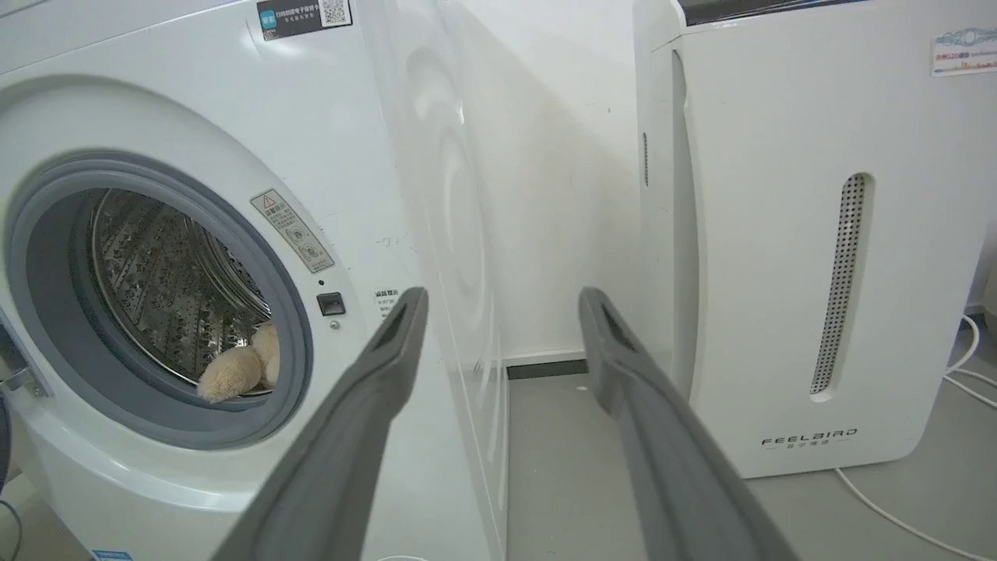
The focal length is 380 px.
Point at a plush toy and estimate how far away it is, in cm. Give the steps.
Position in the image: (234, 372)
Opposite edges: (219, 355), (238, 394)
Span in pixels = √((238 − 219)² + (394 − 355)²) = 43 px
Actual span ≈ 5.9 cm
Distance from the camera = focal length × actual span ÷ span in pixels = 380 × 5.9 ÷ 43 = 52.1 cm
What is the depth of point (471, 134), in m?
0.778
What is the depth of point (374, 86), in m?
0.271
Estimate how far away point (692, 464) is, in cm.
6.7
